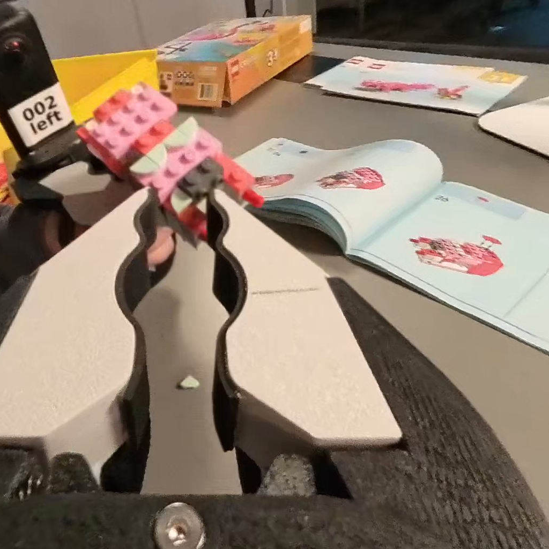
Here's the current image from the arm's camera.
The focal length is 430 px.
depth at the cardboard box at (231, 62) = 55.6 centimeters
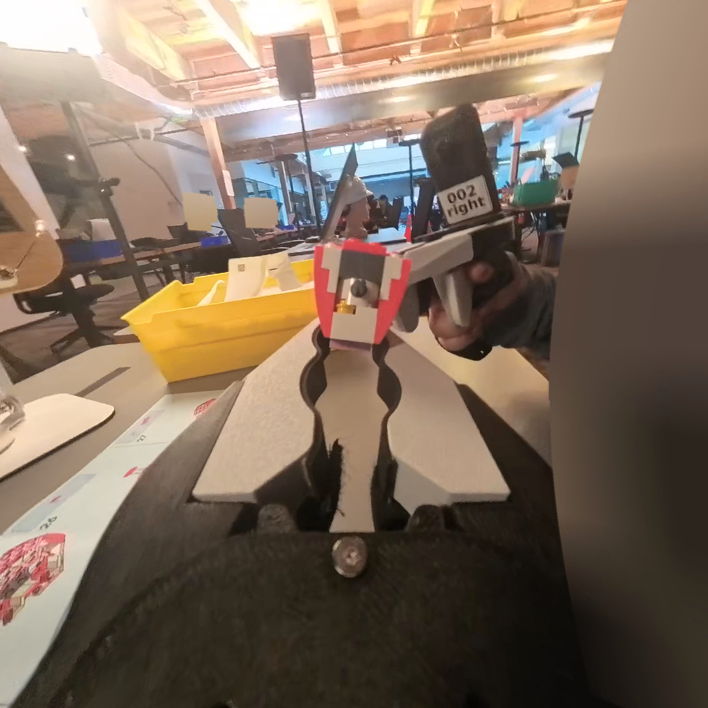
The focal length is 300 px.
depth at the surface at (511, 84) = 462.7 centimeters
